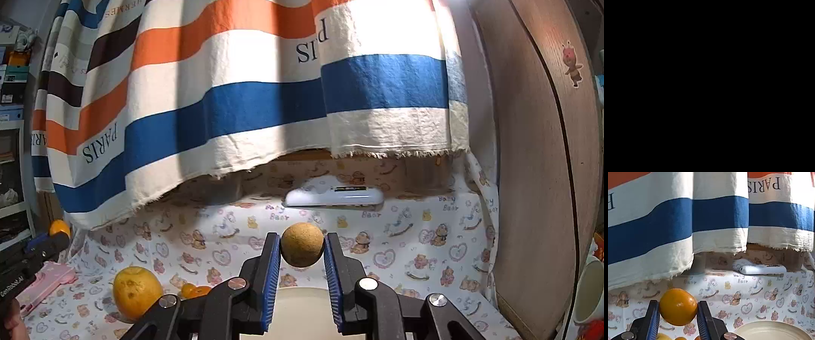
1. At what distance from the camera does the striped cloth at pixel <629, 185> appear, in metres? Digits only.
0.249
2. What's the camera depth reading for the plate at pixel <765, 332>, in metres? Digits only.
0.373
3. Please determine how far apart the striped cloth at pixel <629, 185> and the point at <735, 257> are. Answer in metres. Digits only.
0.379
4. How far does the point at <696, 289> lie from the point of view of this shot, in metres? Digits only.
0.352
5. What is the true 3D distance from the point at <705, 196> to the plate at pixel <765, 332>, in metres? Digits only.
0.352
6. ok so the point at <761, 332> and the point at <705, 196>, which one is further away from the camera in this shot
point at <761, 332>
